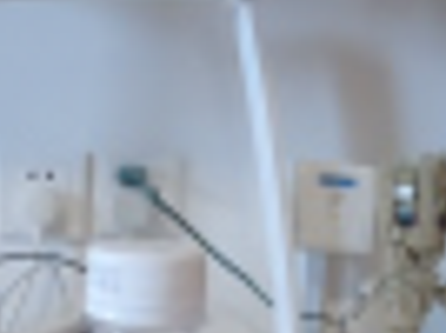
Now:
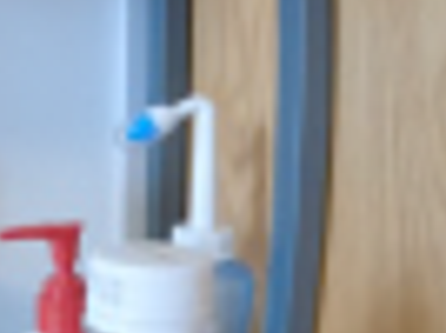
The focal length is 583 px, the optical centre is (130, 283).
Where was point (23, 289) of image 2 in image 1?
out of view
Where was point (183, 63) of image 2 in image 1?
out of view
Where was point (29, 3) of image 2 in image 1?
out of view
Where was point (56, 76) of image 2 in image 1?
out of view
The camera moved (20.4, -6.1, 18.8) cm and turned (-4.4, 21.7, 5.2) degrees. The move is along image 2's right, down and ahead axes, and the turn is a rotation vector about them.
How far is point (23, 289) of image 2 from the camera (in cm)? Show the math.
Match in image 1: out of view, so can't triangulate
Depth: about 49.0 cm
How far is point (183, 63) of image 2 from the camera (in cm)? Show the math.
Match in image 1: out of view, so can't triangulate
Depth: about 45.8 cm
